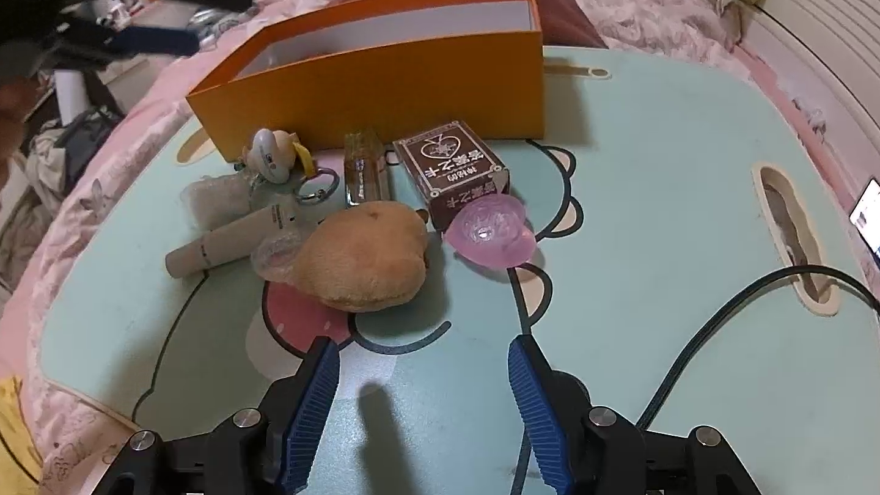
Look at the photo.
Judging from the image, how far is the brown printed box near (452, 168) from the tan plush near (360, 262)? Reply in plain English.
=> Approximately 6.5 centimetres.
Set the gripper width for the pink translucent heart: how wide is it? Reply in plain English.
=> Just about 3.1 centimetres.
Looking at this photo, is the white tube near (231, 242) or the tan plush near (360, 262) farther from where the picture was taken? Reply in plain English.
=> The white tube lies farther out.
